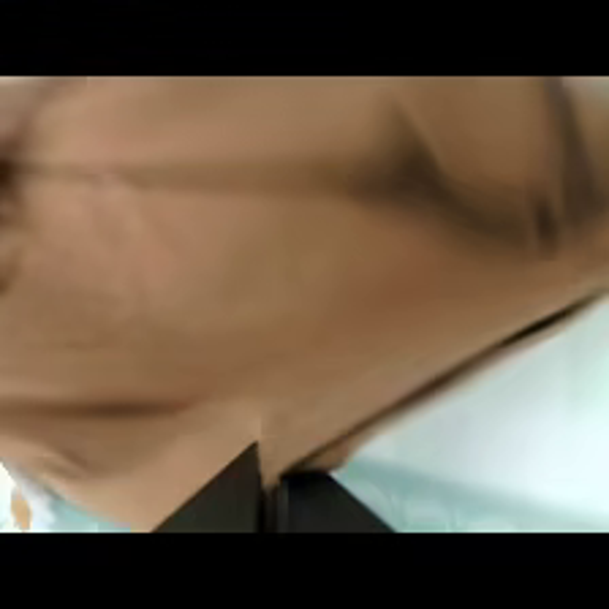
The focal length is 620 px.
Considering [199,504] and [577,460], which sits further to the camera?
[577,460]

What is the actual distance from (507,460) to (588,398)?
0.153 ft

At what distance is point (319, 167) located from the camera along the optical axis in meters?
0.290

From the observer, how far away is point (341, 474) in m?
0.343

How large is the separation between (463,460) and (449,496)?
0.021m

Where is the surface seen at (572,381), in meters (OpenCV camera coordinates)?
(0.125, 0.018, 0.254)

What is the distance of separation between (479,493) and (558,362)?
0.074m

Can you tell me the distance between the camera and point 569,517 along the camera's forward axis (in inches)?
10.47

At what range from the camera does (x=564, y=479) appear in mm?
264

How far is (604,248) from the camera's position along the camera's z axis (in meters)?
0.236

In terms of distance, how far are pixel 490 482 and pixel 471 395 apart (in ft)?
0.136

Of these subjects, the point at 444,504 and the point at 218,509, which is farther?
the point at 444,504

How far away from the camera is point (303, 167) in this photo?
29.4 centimetres

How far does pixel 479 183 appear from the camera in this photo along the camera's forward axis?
256 mm

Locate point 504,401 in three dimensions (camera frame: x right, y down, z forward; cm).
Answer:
(10.5, 2.8, 27.4)

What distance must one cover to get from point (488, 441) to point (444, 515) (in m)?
0.048

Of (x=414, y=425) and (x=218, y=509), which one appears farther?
(x=414, y=425)

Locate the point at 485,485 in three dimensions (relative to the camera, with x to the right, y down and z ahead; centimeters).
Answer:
(10.2, 6.8, 28.8)

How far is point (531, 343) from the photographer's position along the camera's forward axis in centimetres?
26.0

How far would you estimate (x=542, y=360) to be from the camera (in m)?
0.260

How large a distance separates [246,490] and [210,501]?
0.41 inches
